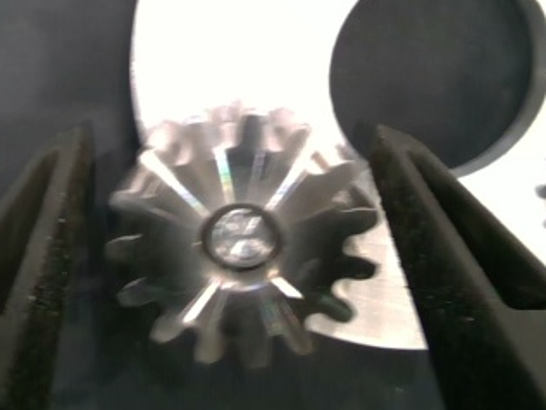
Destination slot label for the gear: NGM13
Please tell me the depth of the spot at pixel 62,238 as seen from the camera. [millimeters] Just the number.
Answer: 93
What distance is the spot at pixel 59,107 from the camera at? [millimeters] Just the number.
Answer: 128
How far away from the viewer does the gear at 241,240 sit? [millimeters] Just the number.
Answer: 104
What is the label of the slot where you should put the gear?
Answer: NGM13
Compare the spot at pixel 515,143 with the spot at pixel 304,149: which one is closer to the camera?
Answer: spot at pixel 304,149
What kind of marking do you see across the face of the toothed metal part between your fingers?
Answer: Bright radial streaks
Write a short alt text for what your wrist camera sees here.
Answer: A shiny metal gear sits between two black gripper fingers, near a pale plate with a round hole.
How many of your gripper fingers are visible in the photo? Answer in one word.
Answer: Two
